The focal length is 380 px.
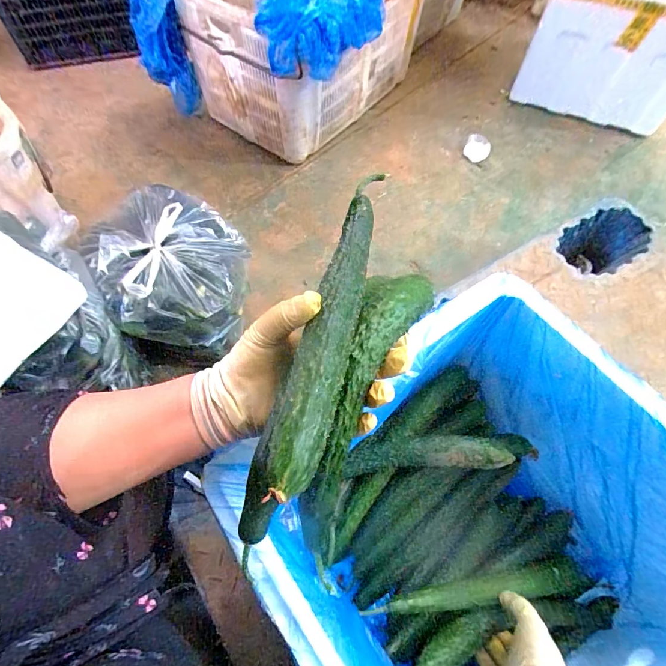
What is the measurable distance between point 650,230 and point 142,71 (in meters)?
1.370

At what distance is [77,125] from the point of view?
3.997 feet

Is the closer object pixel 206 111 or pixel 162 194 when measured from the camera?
pixel 162 194

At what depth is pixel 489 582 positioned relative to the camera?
0.443 metres

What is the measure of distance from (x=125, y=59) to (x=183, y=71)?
22.5 centimetres

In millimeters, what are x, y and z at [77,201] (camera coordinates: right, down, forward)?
(-705, -350, 1045)

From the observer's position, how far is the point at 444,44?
1572 millimetres

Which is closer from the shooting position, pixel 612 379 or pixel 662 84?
pixel 612 379

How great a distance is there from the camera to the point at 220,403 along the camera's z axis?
27.9cm

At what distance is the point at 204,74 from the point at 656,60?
4.117ft

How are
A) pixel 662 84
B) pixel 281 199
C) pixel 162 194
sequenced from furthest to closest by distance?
pixel 662 84 > pixel 281 199 > pixel 162 194

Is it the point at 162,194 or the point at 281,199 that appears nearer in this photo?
the point at 162,194

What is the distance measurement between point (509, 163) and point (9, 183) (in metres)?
1.268

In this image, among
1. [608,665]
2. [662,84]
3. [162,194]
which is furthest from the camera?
[662,84]

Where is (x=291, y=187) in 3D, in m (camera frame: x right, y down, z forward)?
(-0.124, -0.403, 1.124)

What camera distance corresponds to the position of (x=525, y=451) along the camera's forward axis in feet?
1.572

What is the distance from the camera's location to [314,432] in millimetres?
219

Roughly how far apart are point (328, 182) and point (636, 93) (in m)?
0.965

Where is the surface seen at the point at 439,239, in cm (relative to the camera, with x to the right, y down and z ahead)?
(28.1, -23.7, 106.4)

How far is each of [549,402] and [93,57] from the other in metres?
1.579

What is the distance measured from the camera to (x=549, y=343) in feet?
1.392

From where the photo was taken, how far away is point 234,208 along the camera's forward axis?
111.6cm

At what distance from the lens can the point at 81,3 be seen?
1.141 metres
